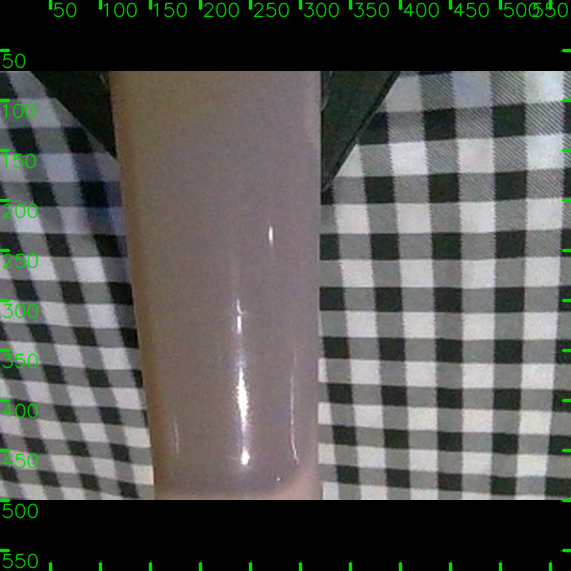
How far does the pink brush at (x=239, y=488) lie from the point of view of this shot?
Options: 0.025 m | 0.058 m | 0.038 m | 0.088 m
0.088 m
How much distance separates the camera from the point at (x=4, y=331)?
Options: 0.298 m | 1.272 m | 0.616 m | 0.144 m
0.298 m
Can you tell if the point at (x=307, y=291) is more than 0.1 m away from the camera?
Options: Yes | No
No
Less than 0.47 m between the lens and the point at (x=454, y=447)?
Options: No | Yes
Yes
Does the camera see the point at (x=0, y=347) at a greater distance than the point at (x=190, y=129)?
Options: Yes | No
Yes
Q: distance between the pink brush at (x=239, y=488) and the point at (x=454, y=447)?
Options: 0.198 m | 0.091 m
0.198 m
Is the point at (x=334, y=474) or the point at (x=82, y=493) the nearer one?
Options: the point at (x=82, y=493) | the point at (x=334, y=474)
the point at (x=334, y=474)
